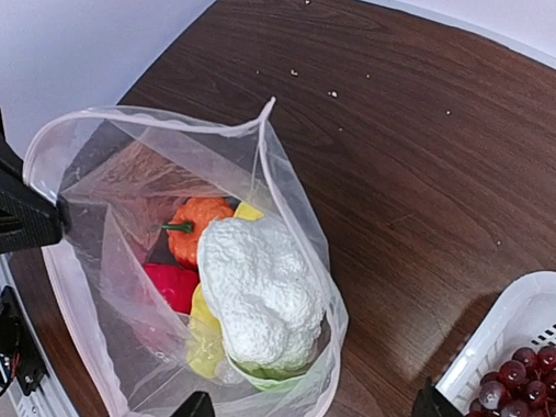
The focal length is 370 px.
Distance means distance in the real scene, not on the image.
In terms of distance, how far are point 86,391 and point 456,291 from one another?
0.450 m

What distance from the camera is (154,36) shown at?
2.098 ft

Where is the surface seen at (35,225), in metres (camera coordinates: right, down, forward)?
(-0.087, 0.006, 0.114)

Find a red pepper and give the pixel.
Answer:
[169, 282]

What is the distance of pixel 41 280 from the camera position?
50.9cm

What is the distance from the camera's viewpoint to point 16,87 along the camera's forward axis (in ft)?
1.613

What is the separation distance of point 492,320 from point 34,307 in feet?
1.991

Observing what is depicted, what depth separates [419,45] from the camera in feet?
1.372

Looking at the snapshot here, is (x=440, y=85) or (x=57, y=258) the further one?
(x=440, y=85)

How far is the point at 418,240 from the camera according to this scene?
0.329 m

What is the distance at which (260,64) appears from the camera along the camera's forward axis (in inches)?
19.79

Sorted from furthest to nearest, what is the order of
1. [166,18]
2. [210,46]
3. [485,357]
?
1. [166,18]
2. [210,46]
3. [485,357]

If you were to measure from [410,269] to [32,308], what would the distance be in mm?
554

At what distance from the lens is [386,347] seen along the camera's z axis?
0.302 meters

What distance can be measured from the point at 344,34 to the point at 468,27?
171mm

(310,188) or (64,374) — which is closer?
(310,188)

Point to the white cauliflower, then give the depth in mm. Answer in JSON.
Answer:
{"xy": [260, 284], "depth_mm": 223}

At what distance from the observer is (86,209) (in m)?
0.132

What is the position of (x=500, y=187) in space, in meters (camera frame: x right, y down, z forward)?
(0.216, -0.021, 0.316)

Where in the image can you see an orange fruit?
(199, 225)
